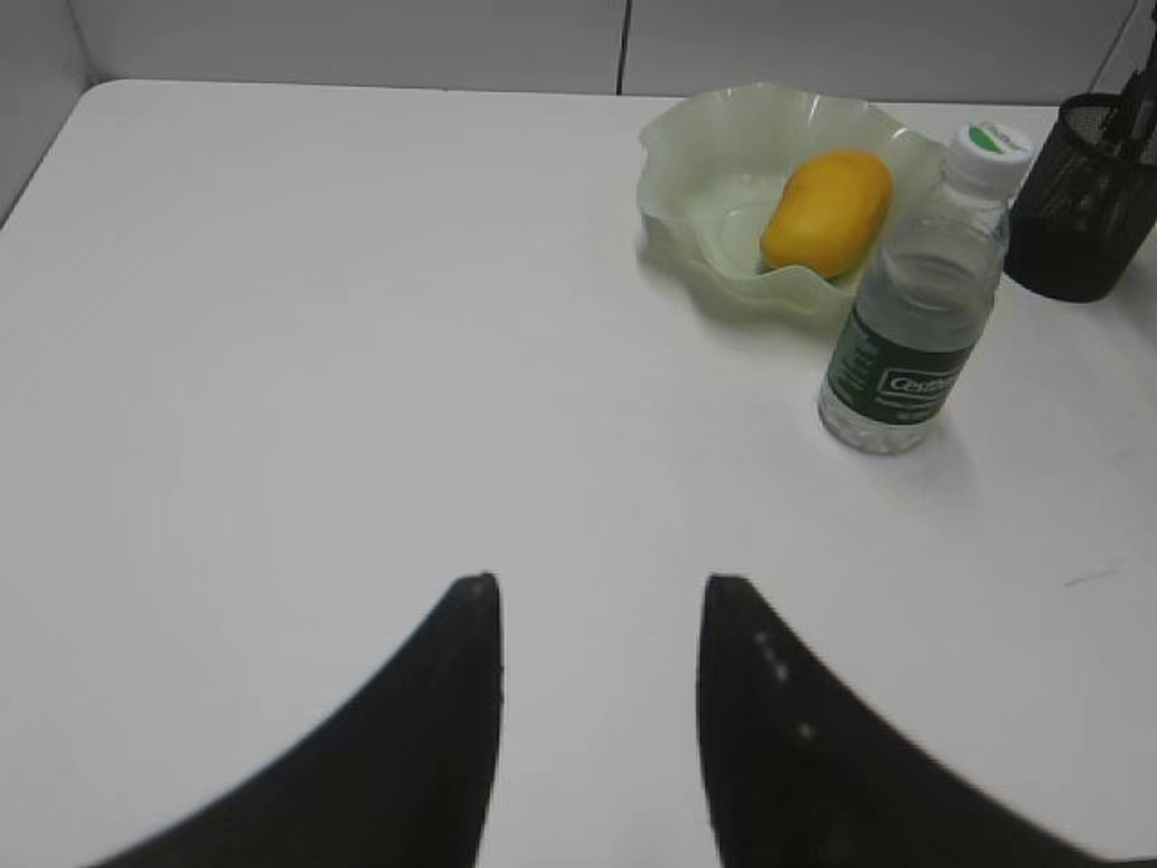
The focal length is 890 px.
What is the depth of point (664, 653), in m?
0.382
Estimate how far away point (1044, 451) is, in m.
0.480
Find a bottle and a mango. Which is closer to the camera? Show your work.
Bottle: pixel (926, 297), depth ~ 39.8 cm
Mango: pixel (828, 216), depth ~ 53.2 cm
Depths: 39.8 < 53.2
Closer to the camera: bottle
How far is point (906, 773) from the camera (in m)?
0.074
